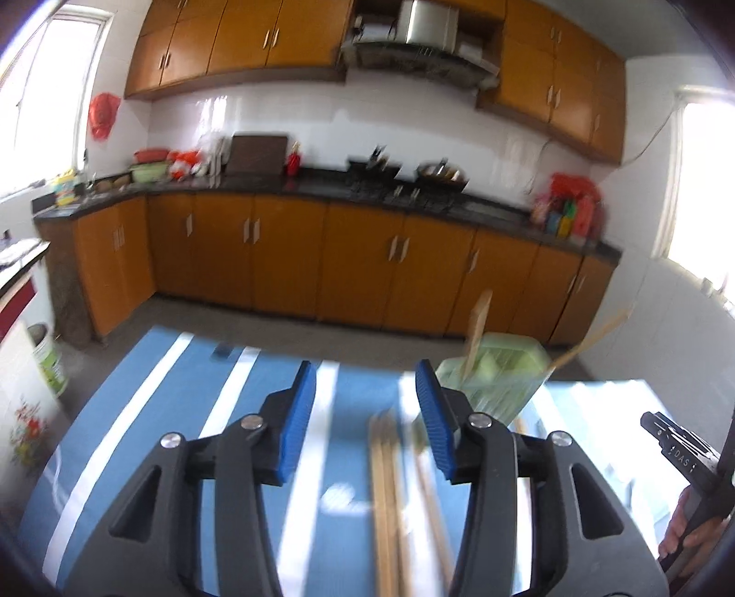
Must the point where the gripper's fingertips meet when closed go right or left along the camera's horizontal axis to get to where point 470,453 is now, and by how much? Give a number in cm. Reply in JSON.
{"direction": "right", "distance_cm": 3.1}

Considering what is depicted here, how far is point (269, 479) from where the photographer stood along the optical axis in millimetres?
64

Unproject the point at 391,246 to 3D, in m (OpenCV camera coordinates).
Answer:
(0.120, -0.266, 1.378)

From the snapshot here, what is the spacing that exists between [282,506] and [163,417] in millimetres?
199

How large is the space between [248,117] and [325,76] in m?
0.62

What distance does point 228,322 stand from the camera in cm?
149.7

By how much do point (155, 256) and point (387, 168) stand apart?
1.50m

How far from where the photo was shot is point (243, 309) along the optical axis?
1632 millimetres

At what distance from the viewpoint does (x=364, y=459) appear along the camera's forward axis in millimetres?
306

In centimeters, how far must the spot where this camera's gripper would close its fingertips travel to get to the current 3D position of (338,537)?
22.2

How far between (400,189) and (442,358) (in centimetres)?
95.6

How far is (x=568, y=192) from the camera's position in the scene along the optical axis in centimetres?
151.9

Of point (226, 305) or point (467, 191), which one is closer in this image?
point (226, 305)

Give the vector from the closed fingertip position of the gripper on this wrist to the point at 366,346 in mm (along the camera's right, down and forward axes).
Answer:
(-2, 217, 1393)

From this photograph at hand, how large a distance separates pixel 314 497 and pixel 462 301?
4.638 ft

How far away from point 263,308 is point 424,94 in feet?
5.58

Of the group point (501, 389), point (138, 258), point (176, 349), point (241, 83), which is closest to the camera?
point (501, 389)

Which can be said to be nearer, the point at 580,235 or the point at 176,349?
the point at 176,349

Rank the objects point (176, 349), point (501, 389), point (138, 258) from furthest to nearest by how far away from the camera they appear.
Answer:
point (138, 258)
point (176, 349)
point (501, 389)

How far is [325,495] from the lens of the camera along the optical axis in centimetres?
25.3

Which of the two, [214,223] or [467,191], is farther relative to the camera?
[467,191]

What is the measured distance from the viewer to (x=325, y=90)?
57.63 inches

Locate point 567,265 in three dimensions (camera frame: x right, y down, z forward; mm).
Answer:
(1205, -210, 1381)

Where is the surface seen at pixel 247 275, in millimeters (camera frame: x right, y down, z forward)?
(-656, -137, 1459)

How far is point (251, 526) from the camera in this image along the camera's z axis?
43 millimetres

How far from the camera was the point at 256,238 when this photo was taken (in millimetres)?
1358

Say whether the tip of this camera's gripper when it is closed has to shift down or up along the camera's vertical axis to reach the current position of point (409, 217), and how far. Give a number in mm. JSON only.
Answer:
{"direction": "up", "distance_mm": 431}
